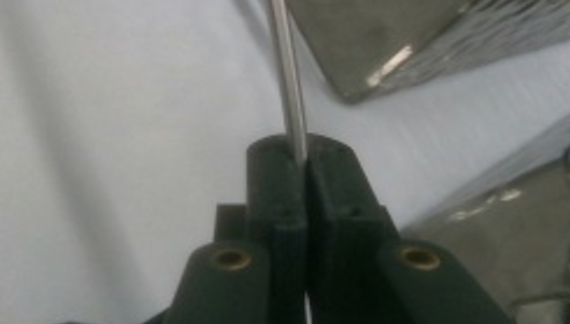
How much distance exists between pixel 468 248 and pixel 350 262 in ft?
0.361

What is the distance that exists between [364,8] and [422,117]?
0.235 ft

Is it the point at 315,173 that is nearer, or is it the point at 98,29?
the point at 315,173

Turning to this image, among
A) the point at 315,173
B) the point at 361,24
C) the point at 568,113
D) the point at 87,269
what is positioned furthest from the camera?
the point at 568,113

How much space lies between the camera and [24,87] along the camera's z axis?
154 mm

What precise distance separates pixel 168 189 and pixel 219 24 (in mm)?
76

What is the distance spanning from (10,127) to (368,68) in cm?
13.0

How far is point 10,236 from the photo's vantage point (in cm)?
13.6

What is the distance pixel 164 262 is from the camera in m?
0.155

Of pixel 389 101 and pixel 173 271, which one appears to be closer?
pixel 173 271

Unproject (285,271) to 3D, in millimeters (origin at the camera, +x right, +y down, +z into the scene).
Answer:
(0, 16, 74)

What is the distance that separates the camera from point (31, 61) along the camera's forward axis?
0.519 feet

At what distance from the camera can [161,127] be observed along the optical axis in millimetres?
173

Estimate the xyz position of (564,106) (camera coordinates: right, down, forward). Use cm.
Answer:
(16.4, -3.3, 30.7)

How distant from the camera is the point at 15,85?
6.02 inches

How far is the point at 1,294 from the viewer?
5.12 inches

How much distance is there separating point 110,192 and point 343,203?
0.100 meters

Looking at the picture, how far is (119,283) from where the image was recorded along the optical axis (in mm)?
146

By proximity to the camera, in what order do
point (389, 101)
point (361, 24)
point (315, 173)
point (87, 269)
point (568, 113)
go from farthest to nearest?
point (568, 113) > point (389, 101) > point (361, 24) > point (87, 269) > point (315, 173)

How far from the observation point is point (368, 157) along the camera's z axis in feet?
0.702

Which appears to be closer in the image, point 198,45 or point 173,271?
point 173,271

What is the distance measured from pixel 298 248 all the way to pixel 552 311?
117mm

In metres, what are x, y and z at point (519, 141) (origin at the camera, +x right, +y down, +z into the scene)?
(0.121, -0.011, 0.269)
